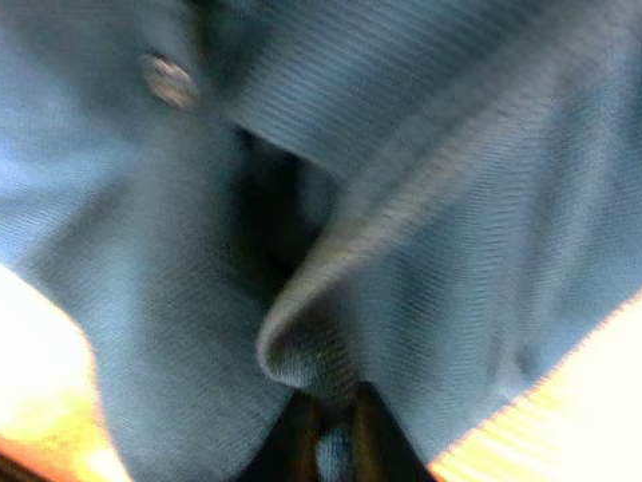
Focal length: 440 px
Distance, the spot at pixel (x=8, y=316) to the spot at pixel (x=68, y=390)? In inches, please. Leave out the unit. 2.0
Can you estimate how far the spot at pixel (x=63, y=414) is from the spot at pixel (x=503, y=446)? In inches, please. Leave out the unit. 9.6
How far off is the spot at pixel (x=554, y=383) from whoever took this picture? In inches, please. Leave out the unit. 5.6
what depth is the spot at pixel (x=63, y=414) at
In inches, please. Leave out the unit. 10.3
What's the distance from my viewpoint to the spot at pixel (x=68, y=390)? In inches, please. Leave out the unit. 9.8
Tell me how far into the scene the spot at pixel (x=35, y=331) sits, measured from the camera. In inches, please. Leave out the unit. 9.3
